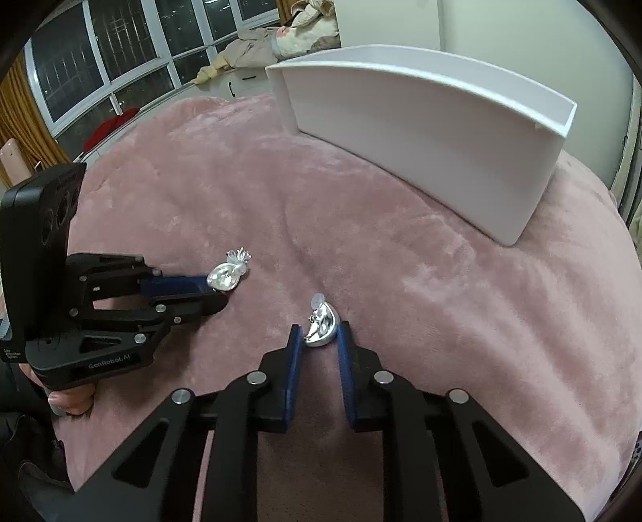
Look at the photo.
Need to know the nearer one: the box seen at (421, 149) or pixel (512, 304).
Pixel (512, 304).
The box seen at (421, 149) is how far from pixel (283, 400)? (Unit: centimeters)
~17.0 cm.
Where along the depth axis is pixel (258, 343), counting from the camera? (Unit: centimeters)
~13.1 cm.
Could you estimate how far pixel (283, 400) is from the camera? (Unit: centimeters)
~7.0 cm.
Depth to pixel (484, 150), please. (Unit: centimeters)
~10.6 cm.
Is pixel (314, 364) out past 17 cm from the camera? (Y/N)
N.
